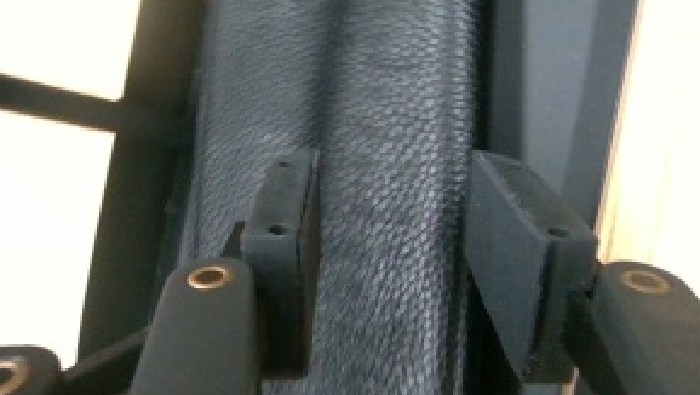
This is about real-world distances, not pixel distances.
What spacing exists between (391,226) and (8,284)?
237 millimetres

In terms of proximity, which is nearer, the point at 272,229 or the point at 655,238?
the point at 272,229

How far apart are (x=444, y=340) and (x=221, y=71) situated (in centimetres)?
11.4

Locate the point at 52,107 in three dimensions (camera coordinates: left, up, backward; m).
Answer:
(0.085, 0.026, -0.147)

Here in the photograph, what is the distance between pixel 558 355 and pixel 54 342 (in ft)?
0.816

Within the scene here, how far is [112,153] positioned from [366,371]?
11.3 centimetres

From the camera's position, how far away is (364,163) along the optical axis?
5.76 inches

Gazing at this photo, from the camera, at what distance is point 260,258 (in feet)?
0.252

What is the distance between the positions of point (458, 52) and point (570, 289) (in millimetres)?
82

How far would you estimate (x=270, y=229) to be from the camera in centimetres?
7.8

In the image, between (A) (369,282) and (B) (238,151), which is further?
(B) (238,151)

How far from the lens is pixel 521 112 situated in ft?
0.471

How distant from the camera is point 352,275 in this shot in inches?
5.71

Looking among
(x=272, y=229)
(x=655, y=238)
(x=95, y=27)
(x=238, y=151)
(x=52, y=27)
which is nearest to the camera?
(x=272, y=229)

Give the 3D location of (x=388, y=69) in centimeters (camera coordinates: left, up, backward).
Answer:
(-1.1, 3.6, -14.5)

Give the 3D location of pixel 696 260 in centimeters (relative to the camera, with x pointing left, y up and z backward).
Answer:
(-8.2, -1.5, -12.6)

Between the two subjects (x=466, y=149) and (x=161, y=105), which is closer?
(x=466, y=149)

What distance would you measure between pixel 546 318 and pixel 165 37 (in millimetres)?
163

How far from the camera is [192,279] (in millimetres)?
72

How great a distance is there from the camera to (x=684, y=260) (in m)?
0.127

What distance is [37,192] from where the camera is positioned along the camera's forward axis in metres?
0.269

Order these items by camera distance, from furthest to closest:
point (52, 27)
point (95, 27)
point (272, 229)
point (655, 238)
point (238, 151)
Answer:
point (52, 27), point (95, 27), point (238, 151), point (655, 238), point (272, 229)

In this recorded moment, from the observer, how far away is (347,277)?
14.5 centimetres
